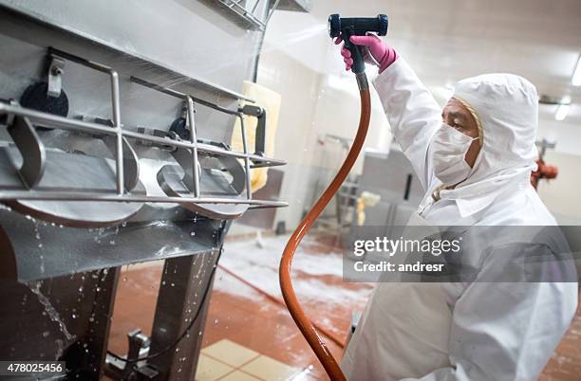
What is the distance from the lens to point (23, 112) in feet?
1.64

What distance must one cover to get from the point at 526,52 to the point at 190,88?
1210 mm

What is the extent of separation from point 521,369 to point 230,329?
1553 mm

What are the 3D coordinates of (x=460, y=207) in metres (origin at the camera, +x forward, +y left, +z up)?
(0.85, -0.35, -0.03)

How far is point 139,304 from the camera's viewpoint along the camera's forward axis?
2.09 meters

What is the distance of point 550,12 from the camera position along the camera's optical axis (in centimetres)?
128

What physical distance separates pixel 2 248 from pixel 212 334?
1.47m

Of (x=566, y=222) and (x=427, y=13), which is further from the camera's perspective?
(x=427, y=13)

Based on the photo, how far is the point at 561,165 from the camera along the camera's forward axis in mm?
1020

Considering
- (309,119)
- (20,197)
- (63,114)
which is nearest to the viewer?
(20,197)

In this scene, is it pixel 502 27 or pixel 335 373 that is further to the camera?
pixel 502 27

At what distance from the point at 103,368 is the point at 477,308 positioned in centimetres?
121

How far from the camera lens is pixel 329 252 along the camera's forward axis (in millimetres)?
4277

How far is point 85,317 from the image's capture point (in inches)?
52.2

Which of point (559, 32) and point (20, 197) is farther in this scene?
point (559, 32)

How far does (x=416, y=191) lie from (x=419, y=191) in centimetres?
13

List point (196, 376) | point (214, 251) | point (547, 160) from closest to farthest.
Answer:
point (547, 160) < point (214, 251) < point (196, 376)

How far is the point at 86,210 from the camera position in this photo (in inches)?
25.7

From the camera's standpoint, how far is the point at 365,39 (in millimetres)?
976

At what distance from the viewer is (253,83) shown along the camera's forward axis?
3.83 feet

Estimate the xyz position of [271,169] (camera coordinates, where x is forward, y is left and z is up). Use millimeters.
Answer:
(1877, 84, 96)

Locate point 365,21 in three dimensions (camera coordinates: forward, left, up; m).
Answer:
(0.92, -0.16, 0.37)

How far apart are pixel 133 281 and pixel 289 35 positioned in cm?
159
